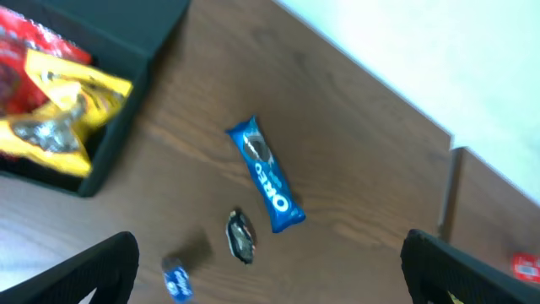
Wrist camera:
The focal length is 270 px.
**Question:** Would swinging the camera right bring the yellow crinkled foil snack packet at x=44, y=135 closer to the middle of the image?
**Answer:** no

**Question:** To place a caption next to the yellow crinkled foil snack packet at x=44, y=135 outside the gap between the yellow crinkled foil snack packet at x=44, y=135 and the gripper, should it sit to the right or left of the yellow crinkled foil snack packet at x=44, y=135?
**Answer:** left

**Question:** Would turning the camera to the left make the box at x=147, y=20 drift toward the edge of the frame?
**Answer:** no

